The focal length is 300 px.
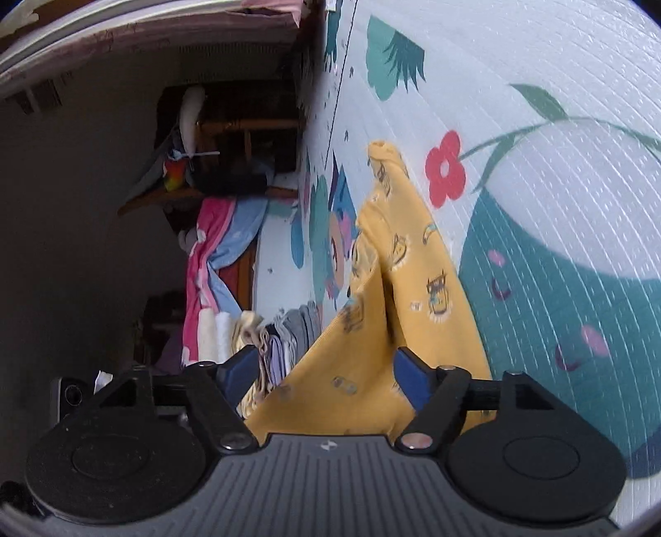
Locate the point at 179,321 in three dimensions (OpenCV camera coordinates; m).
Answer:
(-1.670, 0.494, 3.200)

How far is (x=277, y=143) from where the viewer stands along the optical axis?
1.44 m

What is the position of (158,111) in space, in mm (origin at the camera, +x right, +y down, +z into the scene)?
(-1012, -1011, 1444)

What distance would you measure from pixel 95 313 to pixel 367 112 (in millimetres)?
3714

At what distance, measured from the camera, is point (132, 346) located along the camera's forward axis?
3.56 metres

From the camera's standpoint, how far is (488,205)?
5.99 inches

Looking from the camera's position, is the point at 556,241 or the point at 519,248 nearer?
the point at 556,241

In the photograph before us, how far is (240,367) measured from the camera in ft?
0.33

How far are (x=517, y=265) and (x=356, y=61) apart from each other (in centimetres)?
40.2

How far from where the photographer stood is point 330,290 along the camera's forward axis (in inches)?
25.24

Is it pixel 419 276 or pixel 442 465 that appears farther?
pixel 419 276

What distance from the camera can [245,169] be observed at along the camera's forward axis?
1.18 meters

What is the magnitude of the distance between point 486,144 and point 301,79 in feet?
3.06

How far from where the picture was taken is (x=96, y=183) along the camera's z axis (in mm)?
1744

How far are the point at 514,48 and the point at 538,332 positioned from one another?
147mm

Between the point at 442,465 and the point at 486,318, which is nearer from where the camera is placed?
the point at 442,465

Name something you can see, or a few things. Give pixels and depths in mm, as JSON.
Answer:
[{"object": "yellow garment", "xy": [417, 264], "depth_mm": 223}]

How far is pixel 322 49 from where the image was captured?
0.63m
